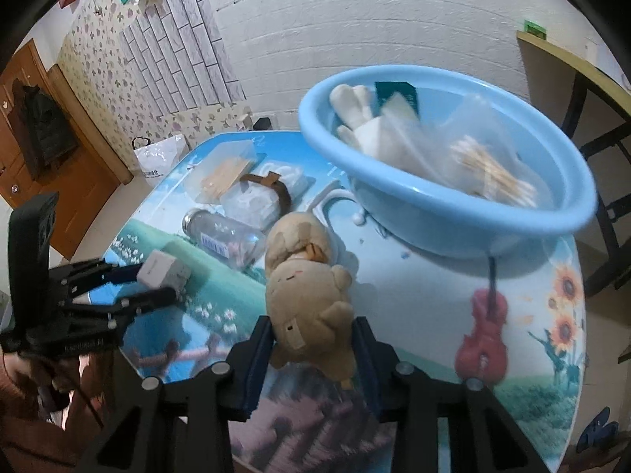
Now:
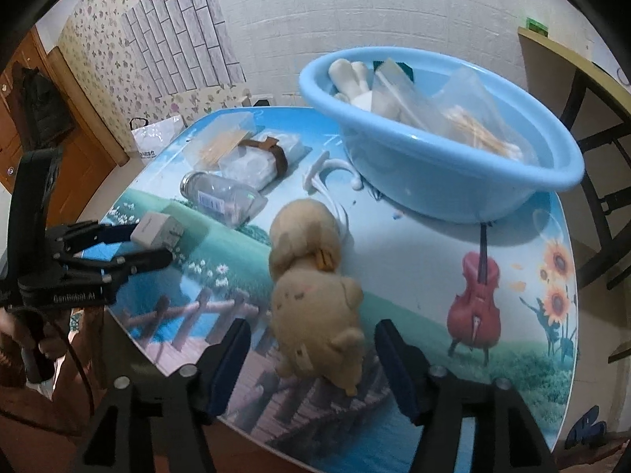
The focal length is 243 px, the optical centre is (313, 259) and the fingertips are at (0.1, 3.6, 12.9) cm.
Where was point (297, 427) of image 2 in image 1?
[309, 467]
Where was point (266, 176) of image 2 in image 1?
[269, 214]
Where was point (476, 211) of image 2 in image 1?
[484, 247]
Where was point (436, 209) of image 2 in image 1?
[444, 246]
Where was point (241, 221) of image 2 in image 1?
[246, 263]
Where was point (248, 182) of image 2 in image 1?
[251, 222]
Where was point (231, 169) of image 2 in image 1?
[234, 207]
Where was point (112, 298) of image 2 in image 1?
[119, 341]
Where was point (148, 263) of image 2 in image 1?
[152, 304]
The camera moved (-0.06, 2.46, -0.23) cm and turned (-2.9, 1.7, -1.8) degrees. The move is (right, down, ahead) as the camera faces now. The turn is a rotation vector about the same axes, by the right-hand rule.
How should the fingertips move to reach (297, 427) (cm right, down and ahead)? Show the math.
Same point in image 1: (309, 467)
Lens distortion: too large to triangulate
Estimated depth ≈ 12.0 cm
Right of the camera ≈ -1.0 cm
Down from the camera ≈ 10.1 cm
Offset = (right, down, depth) - fingertips = (-1.0, 10.1, 12.0) - (0.1, 3.6, 12.9) = (-1.1, 6.5, -0.9) cm
Is that point where the fingertips would close? no
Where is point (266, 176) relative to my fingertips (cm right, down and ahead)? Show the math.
Same point in image 1: (269, 214)
Lens distortion: too large to triangulate
Estimated depth ≈ 20.7 cm
Right of the camera ≈ -4.3 cm
Down from the camera ≈ -7.5 cm
Offset = (right, down, depth) - fingertips = (-4.3, -7.5, 20.7) - (0.1, 3.6, 12.9) = (-4.4, -11.1, 7.8) cm
Is that point where the fingertips would close? no
